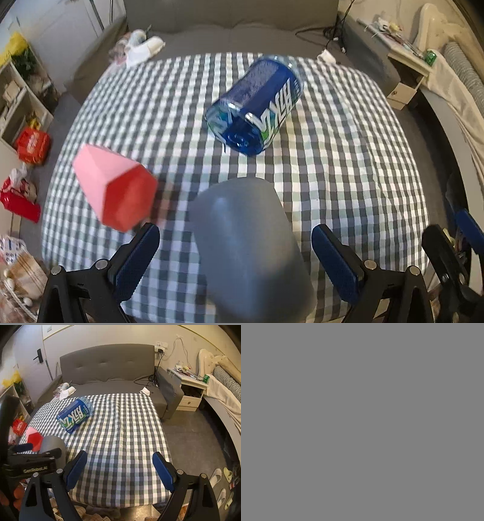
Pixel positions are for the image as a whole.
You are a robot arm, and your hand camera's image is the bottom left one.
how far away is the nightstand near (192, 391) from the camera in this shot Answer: 98.6 cm
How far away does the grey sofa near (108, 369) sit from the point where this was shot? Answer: 93.6 cm
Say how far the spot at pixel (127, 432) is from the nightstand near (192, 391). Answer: 132.1 cm
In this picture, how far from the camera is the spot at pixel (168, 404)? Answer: 71.8 cm
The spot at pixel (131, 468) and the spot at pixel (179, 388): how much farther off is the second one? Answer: 41.6 cm
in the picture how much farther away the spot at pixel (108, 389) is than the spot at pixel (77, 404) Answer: 60.6 cm
